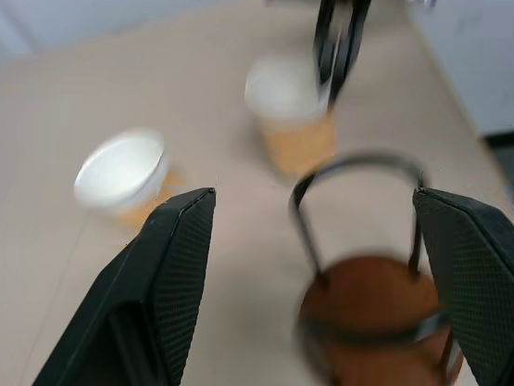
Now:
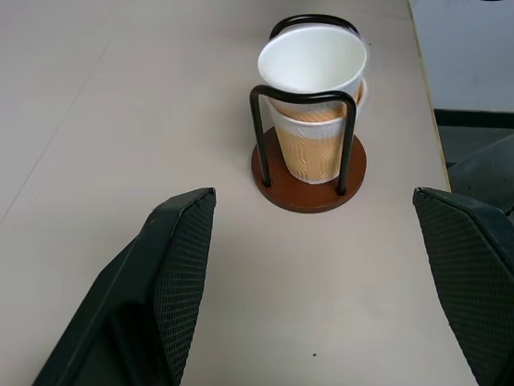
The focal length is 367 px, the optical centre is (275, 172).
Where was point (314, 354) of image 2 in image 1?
out of view
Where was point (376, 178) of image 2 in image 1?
hidden
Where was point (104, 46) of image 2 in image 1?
hidden
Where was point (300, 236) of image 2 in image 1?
out of view
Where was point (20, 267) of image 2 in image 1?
out of view
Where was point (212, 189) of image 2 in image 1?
on the gripper
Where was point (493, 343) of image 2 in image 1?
on the gripper
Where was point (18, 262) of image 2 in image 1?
out of view
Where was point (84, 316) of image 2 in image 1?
on the gripper
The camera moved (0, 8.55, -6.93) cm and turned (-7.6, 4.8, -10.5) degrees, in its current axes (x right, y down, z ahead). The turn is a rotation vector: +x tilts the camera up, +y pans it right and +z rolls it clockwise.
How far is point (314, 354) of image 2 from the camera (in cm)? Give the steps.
In image 1: out of view, so can't triangulate
Depth: about 25.3 cm
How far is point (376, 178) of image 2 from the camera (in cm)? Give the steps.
In image 1: hidden, so can't triangulate
Depth: about 32.7 cm
